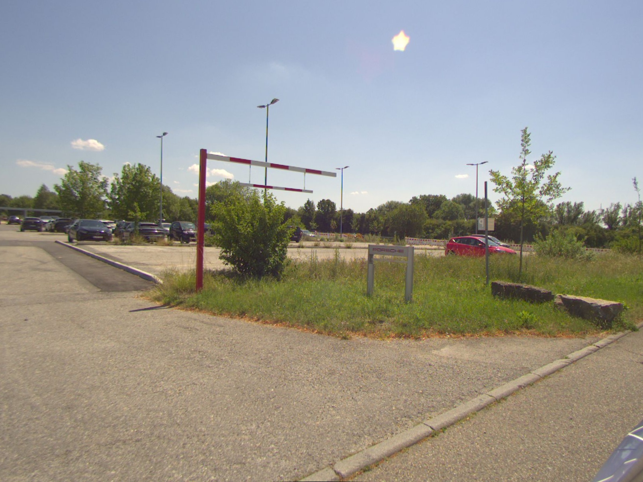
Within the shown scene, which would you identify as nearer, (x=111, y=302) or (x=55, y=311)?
(x=55, y=311)

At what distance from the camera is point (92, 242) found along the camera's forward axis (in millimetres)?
21527

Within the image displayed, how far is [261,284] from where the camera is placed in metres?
8.24

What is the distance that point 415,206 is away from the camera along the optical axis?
75.6 m

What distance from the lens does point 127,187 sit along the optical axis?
51.8m

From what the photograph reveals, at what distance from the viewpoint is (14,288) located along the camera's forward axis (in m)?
7.82

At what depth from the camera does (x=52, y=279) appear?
29.7 feet

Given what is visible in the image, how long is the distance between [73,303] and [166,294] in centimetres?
150

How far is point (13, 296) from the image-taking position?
711cm

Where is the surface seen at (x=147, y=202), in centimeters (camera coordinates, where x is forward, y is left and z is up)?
(5411, 2361, 500)

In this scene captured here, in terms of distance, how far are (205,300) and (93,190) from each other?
1977 inches

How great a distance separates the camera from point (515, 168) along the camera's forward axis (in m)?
12.9

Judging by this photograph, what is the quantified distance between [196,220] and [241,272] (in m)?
1.89

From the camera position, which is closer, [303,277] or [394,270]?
[303,277]

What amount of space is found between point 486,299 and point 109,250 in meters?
17.0

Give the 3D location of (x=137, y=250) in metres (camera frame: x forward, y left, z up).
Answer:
(18.81, 8.69, -0.46)

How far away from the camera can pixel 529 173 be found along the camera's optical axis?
43.0 feet

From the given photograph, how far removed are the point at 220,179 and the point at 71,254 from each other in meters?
49.5

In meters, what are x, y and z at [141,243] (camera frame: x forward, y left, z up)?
(23.09, 10.43, -0.16)

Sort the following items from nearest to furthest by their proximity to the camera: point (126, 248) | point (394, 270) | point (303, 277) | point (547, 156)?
point (303, 277)
point (394, 270)
point (547, 156)
point (126, 248)

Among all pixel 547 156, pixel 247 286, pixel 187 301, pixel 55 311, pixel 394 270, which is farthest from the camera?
pixel 547 156

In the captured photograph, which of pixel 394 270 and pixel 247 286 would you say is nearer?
pixel 247 286

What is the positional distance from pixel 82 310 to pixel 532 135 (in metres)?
13.1
